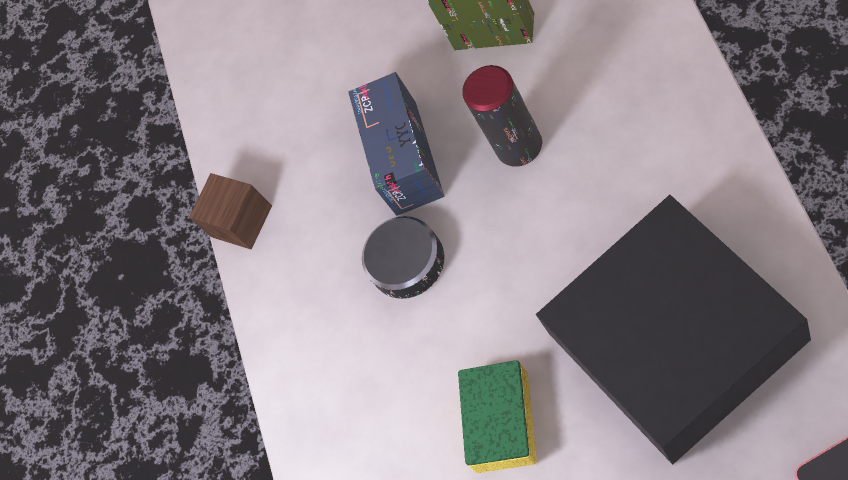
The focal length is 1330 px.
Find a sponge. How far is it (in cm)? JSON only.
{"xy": [496, 417], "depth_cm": 130.5}
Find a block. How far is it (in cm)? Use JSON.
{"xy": [230, 211], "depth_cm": 147.9}
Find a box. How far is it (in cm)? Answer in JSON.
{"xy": [395, 144], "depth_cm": 142.8}
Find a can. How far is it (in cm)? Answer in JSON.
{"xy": [502, 115], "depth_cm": 135.2}
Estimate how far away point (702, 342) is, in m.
1.25
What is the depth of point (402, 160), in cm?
141.7
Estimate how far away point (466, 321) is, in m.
1.40
